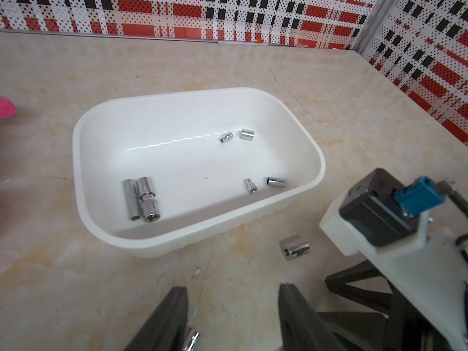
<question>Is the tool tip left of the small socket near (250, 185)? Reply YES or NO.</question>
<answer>YES</answer>
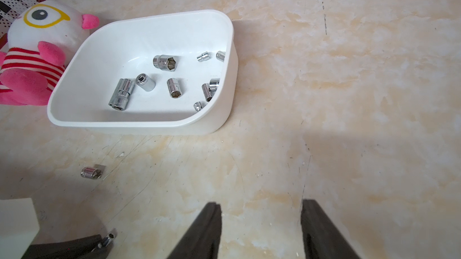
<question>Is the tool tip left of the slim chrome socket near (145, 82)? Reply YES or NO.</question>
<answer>NO</answer>
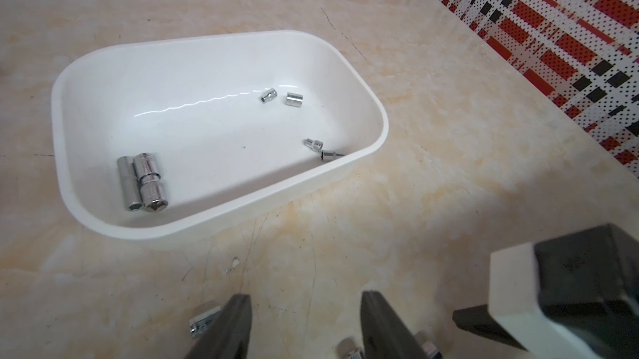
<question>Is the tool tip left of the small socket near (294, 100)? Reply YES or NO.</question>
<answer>NO</answer>
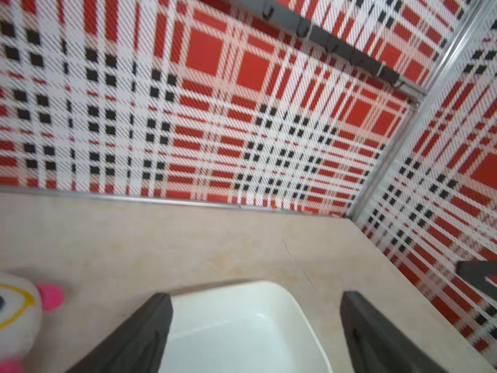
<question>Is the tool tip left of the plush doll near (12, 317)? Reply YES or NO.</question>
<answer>NO</answer>
